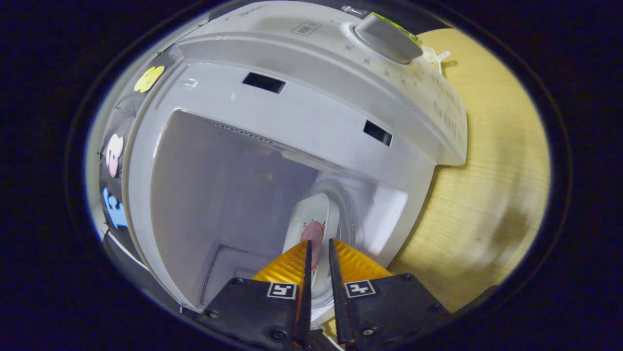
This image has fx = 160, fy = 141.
**Question:** Estimate the distance between the camera and the point at (350, 134). Reply in plain English.
**Answer:** From the lens, the point at (350, 134) is about 83 mm away.

**Question:** How much depth separates the point at (335, 130) from the point at (287, 183)? Reply in plain English.
**Answer:** The point at (287, 183) is more remote from the camera than the point at (335, 130) by 345 mm.

**Question:** Who's closer to the camera, the point at (361, 165) or the point at (267, 238)? Reply in plain English.
**Answer:** Of the point at (361, 165) and the point at (267, 238), nearest the camera position is the point at (361, 165).

**Question:** Please verify whether the lens is less than 40 mm from the white microwave at (311, 107). True or false?
**Answer:** False

**Question:** the depth at the point at (268, 82)? Reply in plain English.
**Answer:** The point at (268, 82) has a depth from the camera of 65 mm.

